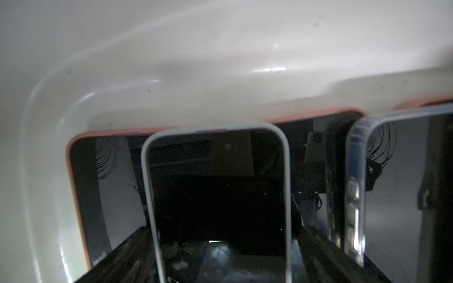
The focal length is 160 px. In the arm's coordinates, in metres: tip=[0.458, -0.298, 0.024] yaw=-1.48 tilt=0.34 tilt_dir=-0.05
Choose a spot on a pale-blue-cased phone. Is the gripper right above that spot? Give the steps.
Pale-blue-cased phone: at (218, 195)
Where the gripper would land: (224, 232)
Offset right in the image ≈ -0.004 m
Offset up in the image ≈ 0.026 m
Image right, in the arm's axes = (cos(yaw), sin(yaw)) = (cos(-1.48), sin(-1.48)) = (0.091, -0.996)
Image up, in the arm's axes = (-sin(yaw), cos(yaw)) = (0.996, 0.091)
Move = offset right * image right + offset up * image up = -0.004 * (0.091, -0.996) + 0.026 * (0.996, 0.091) = (0.026, 0.006) m
Target = tip + move = (0.458, -0.298) + (0.026, 0.006) = (0.484, -0.292) m
Length of the move = sqrt(0.026^2 + 0.006^2) = 0.027 m
Lined up (within 0.02 m)? 0.027 >= 0.02, so no
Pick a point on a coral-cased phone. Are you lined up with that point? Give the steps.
Coral-cased phone: at (83, 195)
Where the gripper would land: (224, 232)
Offset right in the image ≈ -0.081 m
Offset up in the image ≈ 0.022 m
Image right, in the arm's axes = (cos(yaw), sin(yaw)) = (cos(-1.48), sin(-1.48)) = (0.091, -0.996)
Image up, in the arm's axes = (-sin(yaw), cos(yaw)) = (0.996, 0.091)
Move = offset right * image right + offset up * image up = -0.081 * (0.091, -0.996) + 0.022 * (0.996, 0.091) = (0.015, 0.083) m
Target = tip + move = (0.458, -0.298) + (0.015, 0.083) = (0.473, -0.215) m
Length of the move = sqrt(0.015^2 + 0.083^2) = 0.084 m
Lined up (within 0.02 m)? 0.084 >= 0.02, so no
